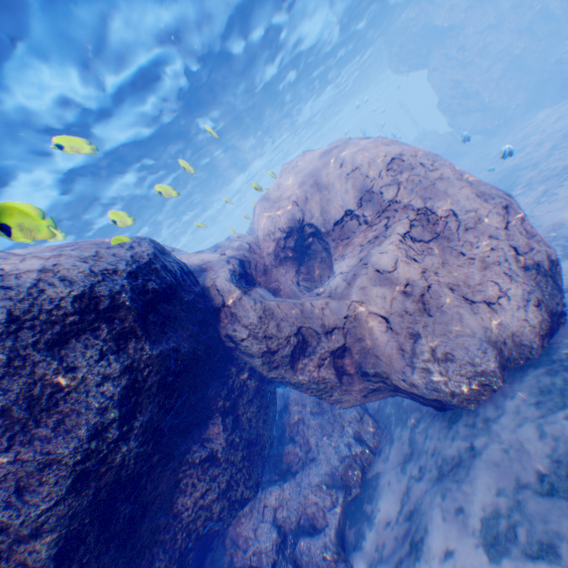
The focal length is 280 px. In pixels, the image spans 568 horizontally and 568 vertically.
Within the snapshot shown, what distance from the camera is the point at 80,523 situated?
3.09m

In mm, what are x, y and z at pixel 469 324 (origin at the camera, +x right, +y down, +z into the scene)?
(2974, 646, 4543)

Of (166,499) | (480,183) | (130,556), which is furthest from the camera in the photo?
(480,183)

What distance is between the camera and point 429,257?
5180 mm

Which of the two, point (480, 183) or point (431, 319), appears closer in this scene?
point (431, 319)

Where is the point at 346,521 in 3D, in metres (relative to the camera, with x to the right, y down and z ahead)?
(1.27, 4.80, 5.74)

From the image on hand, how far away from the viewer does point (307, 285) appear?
7371 millimetres

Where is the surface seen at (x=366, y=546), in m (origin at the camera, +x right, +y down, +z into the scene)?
(1.40, 4.41, 4.78)

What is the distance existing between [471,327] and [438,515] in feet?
8.65

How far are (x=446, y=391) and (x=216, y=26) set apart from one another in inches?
540

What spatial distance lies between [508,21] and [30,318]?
32.5 m

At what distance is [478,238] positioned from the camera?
16.4 ft

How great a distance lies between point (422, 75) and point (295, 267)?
328 ft

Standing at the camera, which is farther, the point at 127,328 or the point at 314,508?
the point at 314,508

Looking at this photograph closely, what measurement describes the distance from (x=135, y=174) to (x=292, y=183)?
11849 millimetres

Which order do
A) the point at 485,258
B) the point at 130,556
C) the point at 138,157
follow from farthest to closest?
the point at 138,157, the point at 485,258, the point at 130,556

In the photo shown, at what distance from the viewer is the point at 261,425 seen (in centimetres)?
600

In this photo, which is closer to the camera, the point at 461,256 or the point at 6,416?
the point at 6,416

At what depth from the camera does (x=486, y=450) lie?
366 cm

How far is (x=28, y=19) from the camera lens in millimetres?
6406

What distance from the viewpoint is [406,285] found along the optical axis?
492 centimetres

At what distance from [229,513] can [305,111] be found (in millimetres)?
31442

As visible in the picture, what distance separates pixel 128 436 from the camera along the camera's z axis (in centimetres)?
342
